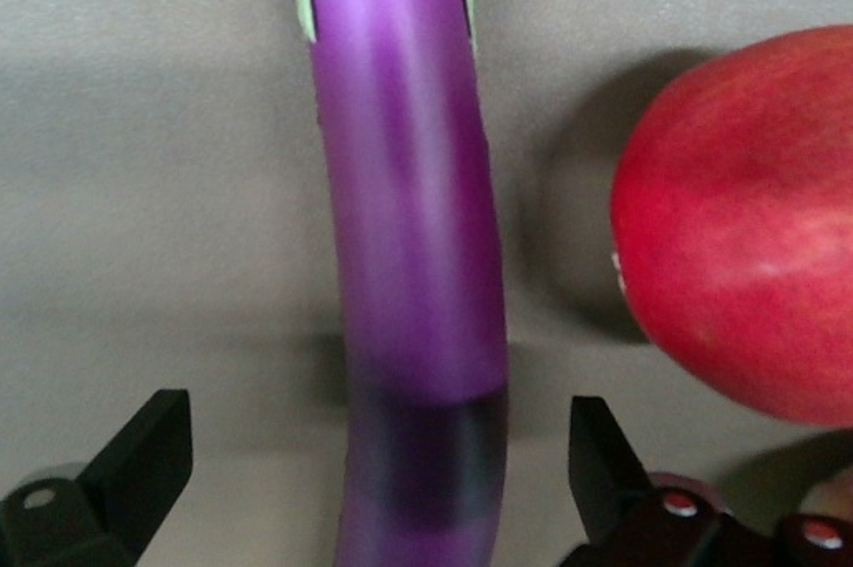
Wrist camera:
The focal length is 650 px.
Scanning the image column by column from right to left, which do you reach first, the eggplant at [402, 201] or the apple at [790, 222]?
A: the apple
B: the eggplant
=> A: the apple
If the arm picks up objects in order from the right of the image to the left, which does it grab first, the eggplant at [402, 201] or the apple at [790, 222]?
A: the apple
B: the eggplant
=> A: the apple
